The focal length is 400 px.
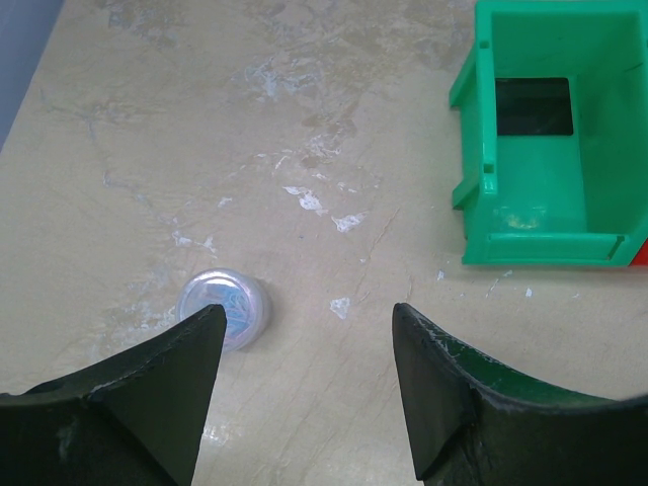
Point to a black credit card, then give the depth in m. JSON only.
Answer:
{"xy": [534, 106], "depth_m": 0.337}

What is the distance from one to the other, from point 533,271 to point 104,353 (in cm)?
35.8

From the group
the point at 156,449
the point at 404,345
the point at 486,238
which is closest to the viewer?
the point at 156,449

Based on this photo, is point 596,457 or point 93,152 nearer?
point 596,457

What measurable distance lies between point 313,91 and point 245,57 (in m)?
0.073

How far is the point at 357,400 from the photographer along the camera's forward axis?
308 millimetres

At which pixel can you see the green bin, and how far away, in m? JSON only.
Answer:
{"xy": [596, 222], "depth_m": 0.309}

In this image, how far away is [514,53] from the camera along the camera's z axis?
31.3 cm

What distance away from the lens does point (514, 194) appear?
327 mm

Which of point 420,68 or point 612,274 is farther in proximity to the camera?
point 420,68

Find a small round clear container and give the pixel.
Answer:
(226, 308)

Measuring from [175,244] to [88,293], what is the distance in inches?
3.34

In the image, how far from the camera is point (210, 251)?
0.332 m

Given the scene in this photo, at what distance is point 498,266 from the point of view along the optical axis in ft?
1.046

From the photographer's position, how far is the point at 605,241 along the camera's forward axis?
0.273 meters

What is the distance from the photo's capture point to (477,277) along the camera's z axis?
12.53 inches

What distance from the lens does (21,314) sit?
33.2 cm

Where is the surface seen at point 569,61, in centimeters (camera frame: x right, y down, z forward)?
(19.8, -15.2, 32.0)

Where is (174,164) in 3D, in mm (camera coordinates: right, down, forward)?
(-137, -73, 347)

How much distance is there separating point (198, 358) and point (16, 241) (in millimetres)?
331
